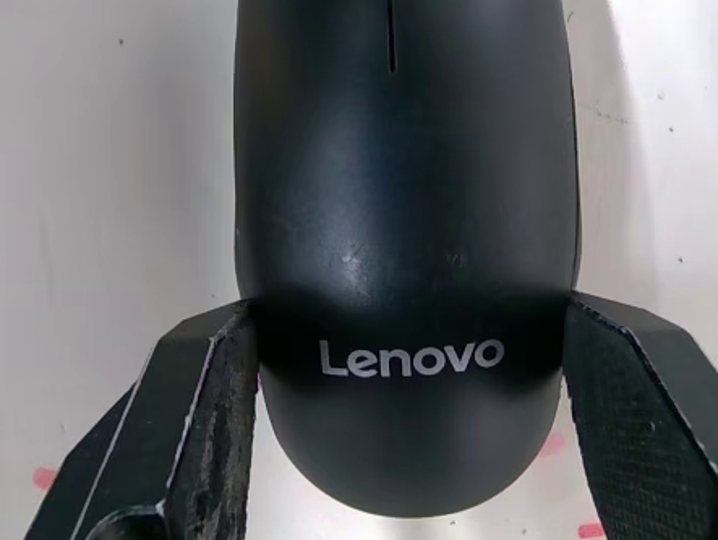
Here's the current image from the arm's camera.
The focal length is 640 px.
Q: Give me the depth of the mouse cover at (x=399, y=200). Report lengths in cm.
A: The picture puts the mouse cover at (x=399, y=200) at a depth of 8.7 centimeters.
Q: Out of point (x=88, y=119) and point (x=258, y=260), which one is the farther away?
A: Given point (x=88, y=119) and point (x=258, y=260), the farther one from the lens is point (x=88, y=119).
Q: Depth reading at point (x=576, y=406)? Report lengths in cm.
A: Point (x=576, y=406) is at a depth of 9.3 centimeters.
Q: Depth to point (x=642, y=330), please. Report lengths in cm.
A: Point (x=642, y=330) appears at a camera distance of 7.5 centimeters.
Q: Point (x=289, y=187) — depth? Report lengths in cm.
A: Measured from the camera, point (x=289, y=187) is 9.3 centimeters away.
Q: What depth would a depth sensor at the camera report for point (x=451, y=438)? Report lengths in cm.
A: Point (x=451, y=438) appears at a camera distance of 9.0 centimeters.
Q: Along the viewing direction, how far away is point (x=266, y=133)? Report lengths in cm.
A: Along the camera's viewing axis, point (x=266, y=133) is 9.6 centimeters out.
